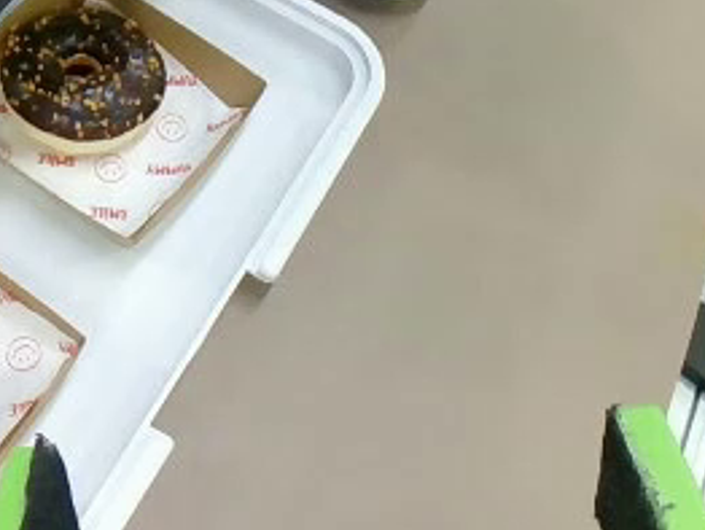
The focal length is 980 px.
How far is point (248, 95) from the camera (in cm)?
56.4
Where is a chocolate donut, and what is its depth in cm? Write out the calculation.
Location: (79, 71)
Edges: (4, 96), (162, 64)
Apparent size = sqrt((162 - 4)**2 + (96 - 64)**2) = 161 px
Actual size ~ 9.1 cm
Depth = focal length * actual size / apparent size = 980 * 9.1 / 161 = 55.4 cm
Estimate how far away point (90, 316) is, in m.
0.491
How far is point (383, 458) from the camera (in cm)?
49.1
